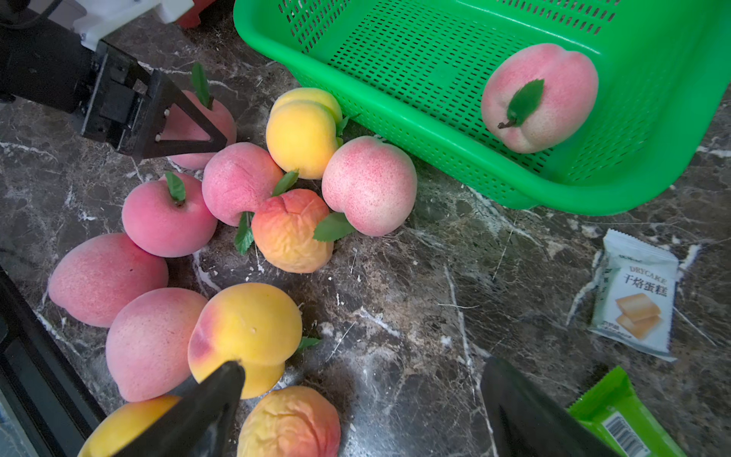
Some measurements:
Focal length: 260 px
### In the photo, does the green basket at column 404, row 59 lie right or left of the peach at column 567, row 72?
left

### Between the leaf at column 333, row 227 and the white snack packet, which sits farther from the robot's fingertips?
white snack packet

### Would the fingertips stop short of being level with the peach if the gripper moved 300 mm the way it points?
No.

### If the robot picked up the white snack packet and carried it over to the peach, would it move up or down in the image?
up

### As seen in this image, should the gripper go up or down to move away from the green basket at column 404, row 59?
down

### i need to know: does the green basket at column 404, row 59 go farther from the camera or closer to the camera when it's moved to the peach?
closer

